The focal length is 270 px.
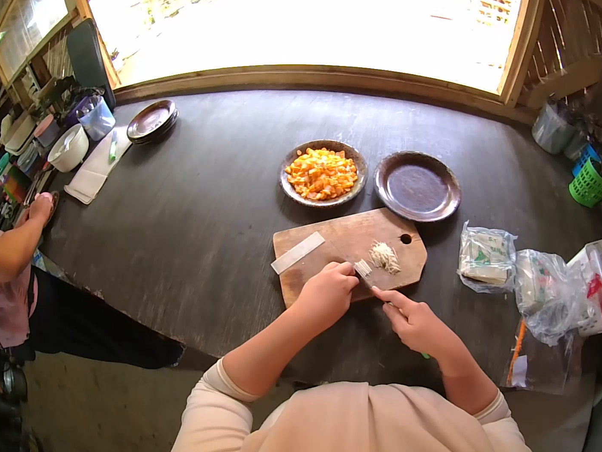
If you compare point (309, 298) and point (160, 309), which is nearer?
point (309, 298)

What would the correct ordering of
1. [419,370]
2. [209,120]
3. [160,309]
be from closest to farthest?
[419,370]
[160,309]
[209,120]

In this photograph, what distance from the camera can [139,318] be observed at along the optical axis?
1.500 feet

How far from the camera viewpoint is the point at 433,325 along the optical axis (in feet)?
1.06

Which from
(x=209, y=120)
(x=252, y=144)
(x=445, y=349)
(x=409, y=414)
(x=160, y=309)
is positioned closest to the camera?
(x=409, y=414)

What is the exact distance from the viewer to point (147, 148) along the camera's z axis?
70.8 centimetres

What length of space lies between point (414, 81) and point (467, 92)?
0.19m

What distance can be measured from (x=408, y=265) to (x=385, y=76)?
627 mm

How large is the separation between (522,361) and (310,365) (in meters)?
0.40

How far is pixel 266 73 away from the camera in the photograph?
807mm

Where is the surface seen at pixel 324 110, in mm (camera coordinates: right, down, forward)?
(65, -328, 703)

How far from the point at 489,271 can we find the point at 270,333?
38.4 cm

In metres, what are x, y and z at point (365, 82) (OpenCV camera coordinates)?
(0.196, -0.446, 0.722)

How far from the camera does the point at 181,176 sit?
638 millimetres

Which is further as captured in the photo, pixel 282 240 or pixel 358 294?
pixel 282 240

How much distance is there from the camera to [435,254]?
17.91 inches

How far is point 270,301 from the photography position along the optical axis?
1.492ft

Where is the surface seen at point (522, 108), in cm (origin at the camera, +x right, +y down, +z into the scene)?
(76.3, -40.1, 60.8)

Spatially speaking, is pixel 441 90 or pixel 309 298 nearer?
pixel 309 298

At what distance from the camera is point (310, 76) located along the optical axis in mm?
768

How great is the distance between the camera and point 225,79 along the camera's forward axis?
2.780 feet

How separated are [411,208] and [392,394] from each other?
0.35m

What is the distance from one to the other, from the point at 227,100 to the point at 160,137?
26.1cm
